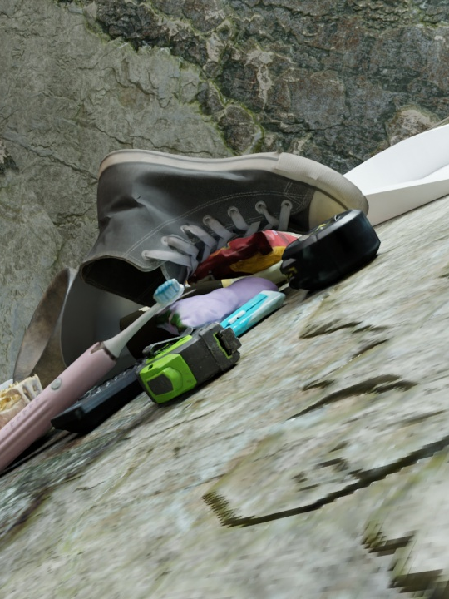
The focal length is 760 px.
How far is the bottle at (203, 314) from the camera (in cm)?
70.4
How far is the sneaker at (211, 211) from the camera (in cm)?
64.1
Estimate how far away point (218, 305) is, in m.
0.61
